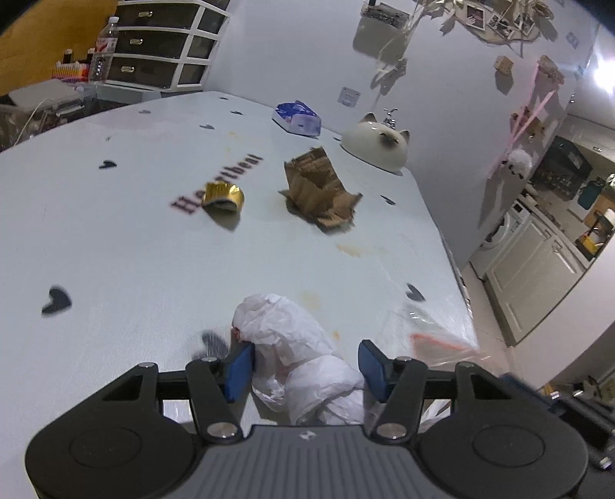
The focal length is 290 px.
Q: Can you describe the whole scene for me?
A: A pale table with a dark printed pattern fills most of the view, and a black gripper in the foreground has its jaws around a crumpled white item. Further back on the table are a crumpled brown piece, a small gold cup, a blue packet and a rounded white object with pointed ears. Behind the table are a drawer unit, a wall with things hung on it, and a kitchen area off to the right.
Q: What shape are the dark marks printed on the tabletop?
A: Hearts
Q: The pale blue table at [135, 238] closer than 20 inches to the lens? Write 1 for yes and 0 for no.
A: 1
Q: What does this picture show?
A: A black gripper is at a crumpled white item on a pale table, with a few small objects and scraps scattered further back.
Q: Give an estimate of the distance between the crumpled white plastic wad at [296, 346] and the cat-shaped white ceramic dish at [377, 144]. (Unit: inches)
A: 25.4
